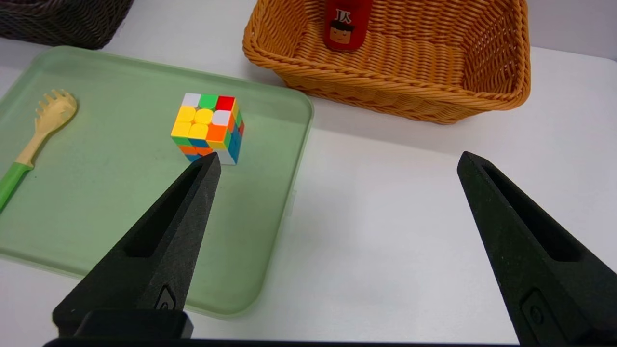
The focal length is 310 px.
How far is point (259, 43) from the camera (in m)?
0.335
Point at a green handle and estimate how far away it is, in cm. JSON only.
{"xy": [18, 169], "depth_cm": 34.3}
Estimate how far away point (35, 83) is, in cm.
40.9
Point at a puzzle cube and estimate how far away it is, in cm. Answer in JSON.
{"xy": [208, 126], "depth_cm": 31.7}
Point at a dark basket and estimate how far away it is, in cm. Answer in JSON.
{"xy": [78, 23], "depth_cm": 38.3}
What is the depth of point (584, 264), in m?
0.071
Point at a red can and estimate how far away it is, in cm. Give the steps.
Pixel: (339, 40)
Endpoints: (324, 23), (367, 26)
Span in the image = √((367 - 324)² + (26 - 23)²) = 43 px
Actual span ≈ 5.3 cm
Depth = focal length · actual span / span in the image = 310 · 5.3 / 43 = 38.2 cm
